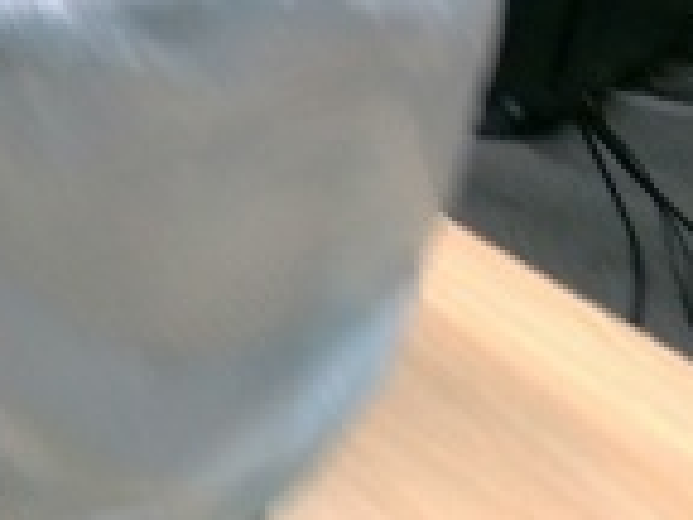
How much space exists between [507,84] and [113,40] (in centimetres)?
176.4

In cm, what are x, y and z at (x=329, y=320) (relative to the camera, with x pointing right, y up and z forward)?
(-0.5, -1.5, 26.6)

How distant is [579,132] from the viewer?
6.511 feet

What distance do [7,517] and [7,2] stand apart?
4.37 inches

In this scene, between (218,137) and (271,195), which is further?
(271,195)

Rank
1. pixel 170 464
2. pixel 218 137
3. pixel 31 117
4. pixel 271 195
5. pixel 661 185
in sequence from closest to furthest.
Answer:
pixel 31 117 → pixel 218 137 → pixel 271 195 → pixel 170 464 → pixel 661 185

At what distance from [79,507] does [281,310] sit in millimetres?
64

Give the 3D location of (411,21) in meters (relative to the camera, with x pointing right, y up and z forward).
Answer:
(0.012, 0.045, 0.199)

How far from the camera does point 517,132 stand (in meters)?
1.916

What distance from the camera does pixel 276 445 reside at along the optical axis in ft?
0.822

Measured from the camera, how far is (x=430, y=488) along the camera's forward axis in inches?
17.51

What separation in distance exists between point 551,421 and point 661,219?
1.382 m

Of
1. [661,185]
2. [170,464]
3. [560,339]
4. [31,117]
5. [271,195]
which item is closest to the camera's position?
[31,117]

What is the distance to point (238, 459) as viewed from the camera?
9.44 inches

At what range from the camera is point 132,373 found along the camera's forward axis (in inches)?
8.22

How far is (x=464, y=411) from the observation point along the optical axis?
1.587ft

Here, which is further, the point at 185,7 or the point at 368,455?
the point at 368,455

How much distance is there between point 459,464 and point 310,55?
1.007 feet

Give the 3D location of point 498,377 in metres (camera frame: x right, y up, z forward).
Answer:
(0.071, -0.056, 0.505)

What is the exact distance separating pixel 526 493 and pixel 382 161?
0.261m

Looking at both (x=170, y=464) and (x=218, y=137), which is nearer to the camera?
(x=218, y=137)

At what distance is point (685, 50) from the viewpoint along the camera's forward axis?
2.280m

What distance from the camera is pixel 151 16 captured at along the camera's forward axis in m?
0.157
